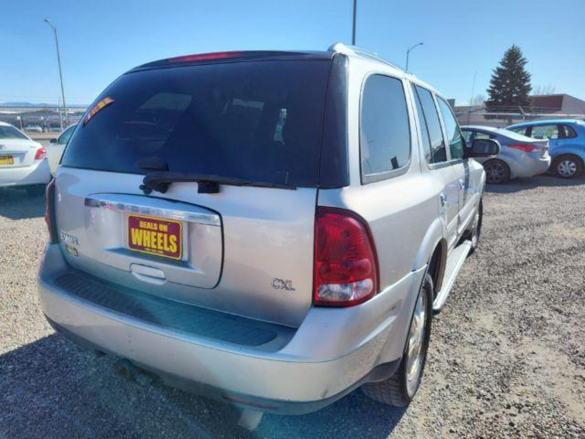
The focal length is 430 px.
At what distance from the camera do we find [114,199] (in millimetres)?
2027

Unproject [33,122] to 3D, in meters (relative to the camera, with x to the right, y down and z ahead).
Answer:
(-41.95, -15.73, 68.88)

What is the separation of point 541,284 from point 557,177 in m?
10.2

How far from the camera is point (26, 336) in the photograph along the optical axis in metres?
3.08

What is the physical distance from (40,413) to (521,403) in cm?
275

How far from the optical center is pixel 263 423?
2316mm

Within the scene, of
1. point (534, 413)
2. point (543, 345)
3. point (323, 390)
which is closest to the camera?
point (323, 390)

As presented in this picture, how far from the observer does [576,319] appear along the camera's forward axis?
3.67 m

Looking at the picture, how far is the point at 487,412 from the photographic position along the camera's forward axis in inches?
96.5

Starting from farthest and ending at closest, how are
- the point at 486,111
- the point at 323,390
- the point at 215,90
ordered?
the point at 486,111 > the point at 215,90 > the point at 323,390

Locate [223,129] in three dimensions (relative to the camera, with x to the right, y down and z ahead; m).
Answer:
(-0.32, -0.41, 1.94)

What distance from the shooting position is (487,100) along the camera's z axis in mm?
53438

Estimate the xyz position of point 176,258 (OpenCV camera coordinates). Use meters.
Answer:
(-0.52, 0.17, 1.90)

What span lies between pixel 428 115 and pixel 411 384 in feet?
6.10

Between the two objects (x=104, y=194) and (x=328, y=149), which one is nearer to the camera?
(x=328, y=149)

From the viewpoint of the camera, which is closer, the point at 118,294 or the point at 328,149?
the point at 328,149

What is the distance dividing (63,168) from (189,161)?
958 mm

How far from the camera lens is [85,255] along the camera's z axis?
2.26 meters

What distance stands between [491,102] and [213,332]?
2258 inches

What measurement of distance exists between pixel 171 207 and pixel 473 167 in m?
3.91

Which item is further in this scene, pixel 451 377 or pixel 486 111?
pixel 486 111

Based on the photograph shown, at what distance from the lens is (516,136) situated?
36.9 feet

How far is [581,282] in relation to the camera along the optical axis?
14.8 feet
